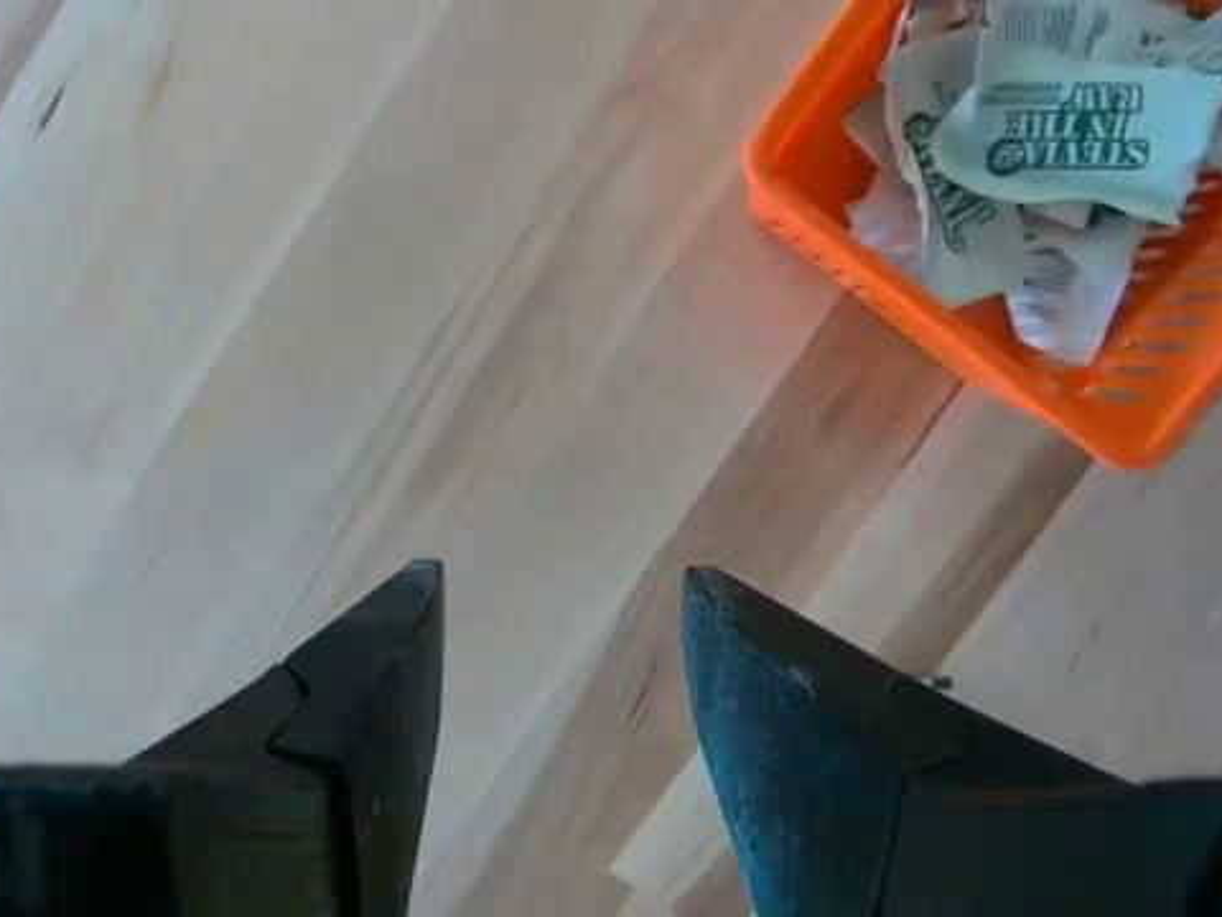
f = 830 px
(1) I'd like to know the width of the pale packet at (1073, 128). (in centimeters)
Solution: 3.0 cm
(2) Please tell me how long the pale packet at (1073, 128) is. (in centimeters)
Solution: 5.6 cm
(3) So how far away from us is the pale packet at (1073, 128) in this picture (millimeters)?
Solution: 183 mm
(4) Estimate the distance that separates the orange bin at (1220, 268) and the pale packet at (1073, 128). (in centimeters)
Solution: 4.8 cm
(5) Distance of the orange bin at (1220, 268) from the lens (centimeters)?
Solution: 18.8 cm
